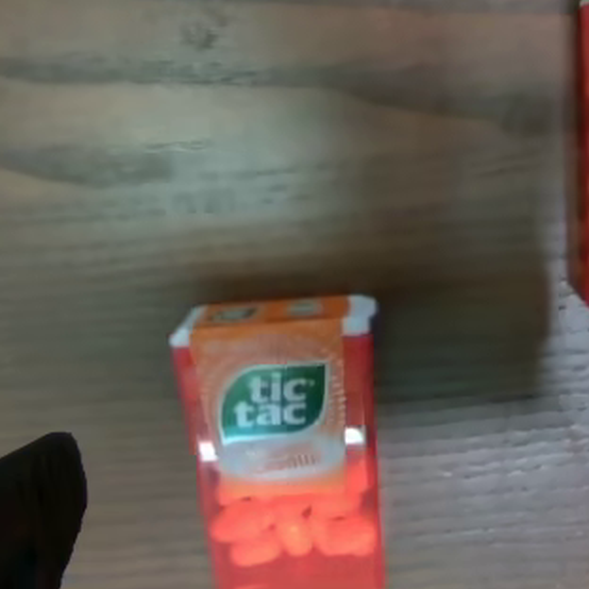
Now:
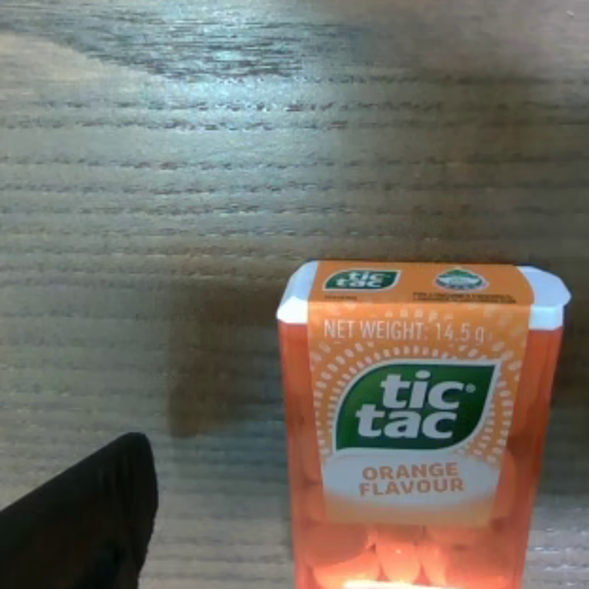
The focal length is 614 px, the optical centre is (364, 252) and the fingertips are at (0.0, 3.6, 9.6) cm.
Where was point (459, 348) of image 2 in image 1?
[298, 354]
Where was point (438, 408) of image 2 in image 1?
[292, 400]
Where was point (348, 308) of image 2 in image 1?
[217, 333]
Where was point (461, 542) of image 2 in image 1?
[328, 507]
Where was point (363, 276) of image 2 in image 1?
[234, 312]
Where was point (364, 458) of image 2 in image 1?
[244, 444]
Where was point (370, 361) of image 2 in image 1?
[238, 369]
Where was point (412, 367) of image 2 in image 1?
[268, 370]
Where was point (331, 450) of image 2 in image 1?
[220, 440]
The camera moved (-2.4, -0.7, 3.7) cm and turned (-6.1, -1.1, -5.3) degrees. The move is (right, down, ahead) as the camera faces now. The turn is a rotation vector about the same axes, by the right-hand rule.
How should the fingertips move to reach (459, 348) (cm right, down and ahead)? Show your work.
In image 1: (298, 354)
Lens distortion: small
With the camera's turn undone = (298, 354) rotated by (6.1, 1.1, 5.3) degrees = (305, 282)
Disparity in x = 305 − 459 = -154 px
Pixels from centre = 305 − 364 = -59 px
Depth = (focal length × move right − pixels from centre × move ahead) ÷ disparity = (614 × (-2.4) − (-59) × 3.7) ÷ (-154) = (-1473.6 − (-218.3)) ÷ (-154) = -1255.3 ÷ (-154) = 8.2 cm
Right of the camera = (x − centre x) × depth ÷ focal length = (459 − 364) × 8.2 ÷ 614 = 1.3 cm
Down from the camera = (y − centre y) × depth ÷ focal length = (348 − 252) × 8.2 ÷ 614 = 1.3 cm
From the fingertips = (right, down, depth) − fingertips = (1.3, 1.3, 8.2) − (0.0, 3.6, 9.6) = (1.3, -2.3, -1.4) cm
Would the fingertips close on that exact spot? no
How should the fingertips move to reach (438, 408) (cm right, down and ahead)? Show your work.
In image 1: (292, 400)
Lens distortion: small
With the camera's turn undone = (292, 400) rotated by (6.1, 1.1, 5.3) degrees = (295, 326)
Disparity in x = 295 − 438 = -143 px
Pixels from centre = 295 − 364 = -69 px
Depth = (focal length × move right − pixels from centre × move ahead) ÷ disparity = (614 × (-2.4) − (-69) × 3.7) ÷ (-143) = (-1473.6 − (-255.3)) ÷ (-143) = -1218.3 ÷ (-143) = 8.5 cm
Right of the camera = (x − centre x) × depth ÷ focal length = (438 − 364) × 8.5 ÷ 614 = 1.0 cm
Down from the camera = (y − centre y) × depth ÷ focal length = (408 − 252) × 8.5 ÷ 614 = 2.2 cm
From the fingertips = (right, down, depth) − fingertips = (1.0, 2.2, 8.5) − (0.0, 3.6, 9.6) = (1.0, -1.4, -1.1) cm
Would the fingertips close on that exact spot? maybe
